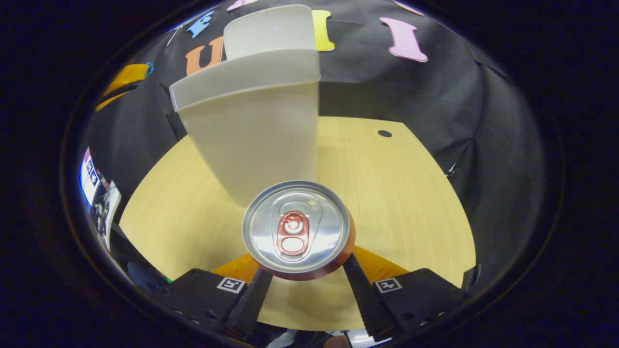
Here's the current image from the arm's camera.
the point at 243,193 vs the red can near 296,228 farther: The point at 243,193
depth of the wood-grain tabletop near 401,193: 31.3cm
d(the point at 250,140, the point at 332,103): 53.2cm
est. distance the wood-grain tabletop near 401,193 to the red can near 296,228: 31.2cm
greater camera distance (the point at 347,145, the point at 311,91): The point at 347,145
